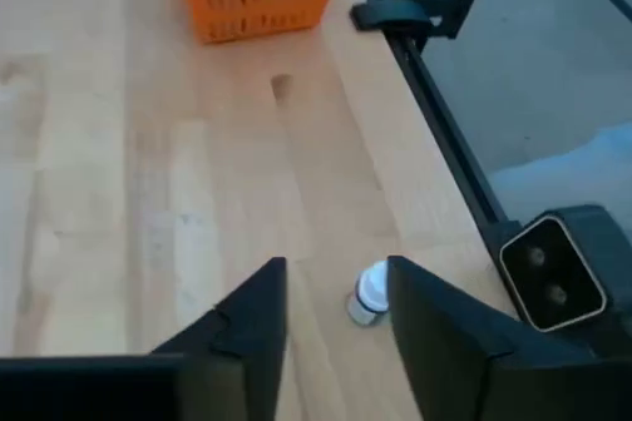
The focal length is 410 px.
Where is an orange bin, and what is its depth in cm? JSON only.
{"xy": [247, 3], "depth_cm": 25.9}
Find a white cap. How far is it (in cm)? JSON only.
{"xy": [373, 295], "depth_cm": 16.6}
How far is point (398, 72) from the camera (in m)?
0.283
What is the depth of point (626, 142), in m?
0.556
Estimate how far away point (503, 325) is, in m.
0.068
